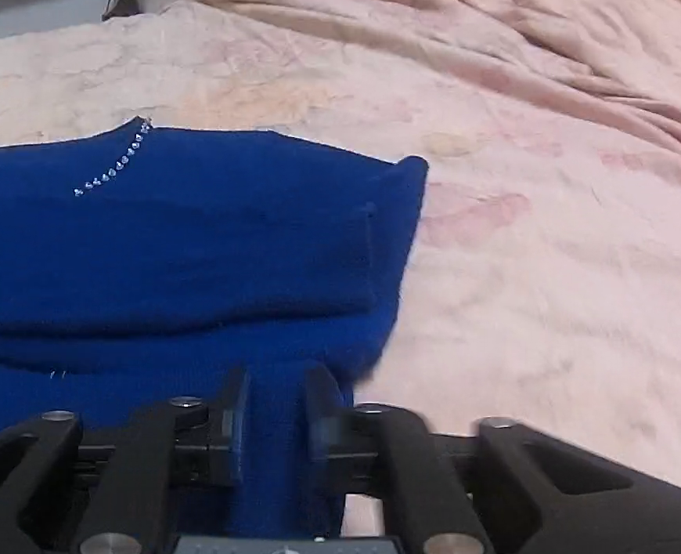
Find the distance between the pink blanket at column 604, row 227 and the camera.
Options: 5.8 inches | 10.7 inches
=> 10.7 inches
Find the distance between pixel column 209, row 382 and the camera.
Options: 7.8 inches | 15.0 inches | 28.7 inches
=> 7.8 inches
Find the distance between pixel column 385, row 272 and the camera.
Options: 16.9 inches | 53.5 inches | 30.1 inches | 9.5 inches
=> 9.5 inches
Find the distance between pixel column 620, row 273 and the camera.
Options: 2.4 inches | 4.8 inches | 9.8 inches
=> 9.8 inches
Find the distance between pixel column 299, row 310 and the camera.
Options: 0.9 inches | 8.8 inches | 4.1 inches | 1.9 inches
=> 8.8 inches
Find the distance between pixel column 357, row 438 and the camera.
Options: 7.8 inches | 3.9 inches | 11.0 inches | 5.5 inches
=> 3.9 inches
